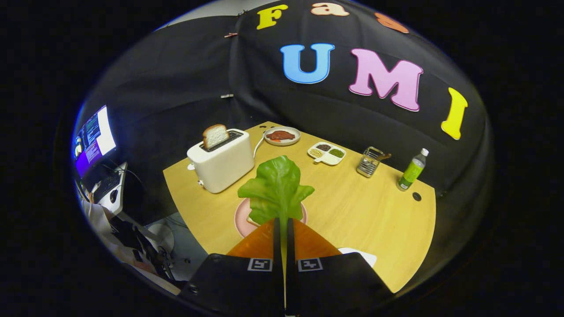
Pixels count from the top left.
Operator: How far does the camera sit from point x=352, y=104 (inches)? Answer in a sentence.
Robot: I'd estimate 23.3 inches.
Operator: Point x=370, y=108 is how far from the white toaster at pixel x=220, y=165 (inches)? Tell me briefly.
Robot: Just about 26.8 inches.
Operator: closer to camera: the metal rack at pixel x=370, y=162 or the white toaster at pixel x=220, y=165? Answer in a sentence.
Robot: The white toaster is closer.
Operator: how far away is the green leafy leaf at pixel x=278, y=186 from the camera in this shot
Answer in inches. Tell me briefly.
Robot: Somewhere near 6.5 inches.
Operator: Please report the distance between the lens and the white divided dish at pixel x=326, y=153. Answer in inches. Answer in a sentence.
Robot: It's roughly 24.8 inches from the lens.
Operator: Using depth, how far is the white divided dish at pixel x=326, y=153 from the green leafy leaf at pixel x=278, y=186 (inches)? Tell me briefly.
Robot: Just about 20.1 inches.
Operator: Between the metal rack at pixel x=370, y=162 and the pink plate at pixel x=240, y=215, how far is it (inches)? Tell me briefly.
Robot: Roughly 20.2 inches.
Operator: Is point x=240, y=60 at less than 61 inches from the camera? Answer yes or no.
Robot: yes
